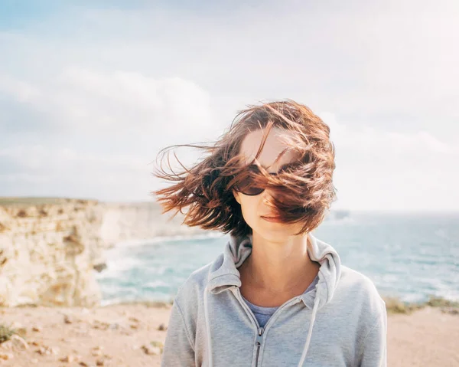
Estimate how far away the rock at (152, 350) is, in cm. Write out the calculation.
Opposite edges: (141, 349), (161, 350)
Physical size: about 32.1 cm
Apparent size = sqrt((161 - 141)^2 + (350 - 349)^2) = 20 px
Focal length: about 360 px
Distance = focal length * physical size / apparent size = 360 * 32.1 / 20 = 577.8 cm
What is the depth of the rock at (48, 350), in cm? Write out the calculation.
Opposite edges: (35, 350), (58, 350)
Physical size: about 32.3 cm
Apparent size = 58 - 35 = 23 px
Distance = focal length * physical size / apparent size = 360 * 32.3 / 23 = 505.6 cm
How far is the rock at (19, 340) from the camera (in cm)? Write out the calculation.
Opposite edges: (11, 337), (29, 347)
Physical size: about 28.6 cm
Apparent size = sqrt((29 - 11)^2 + (347 - 337)^2) = 21 px
Distance = focal length * physical size / apparent size = 360 * 28.6 / 21 = 490.3 cm
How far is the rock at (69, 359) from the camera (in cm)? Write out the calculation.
Opposite edges: (59, 359), (79, 358)
Physical size: about 26.7 cm
Apparent size = sqrt((79 - 59)^2 + (359 - 358)^2) = 20 px
Distance = focal length * physical size / apparent size = 360 * 26.7 / 20 = 480.6 cm
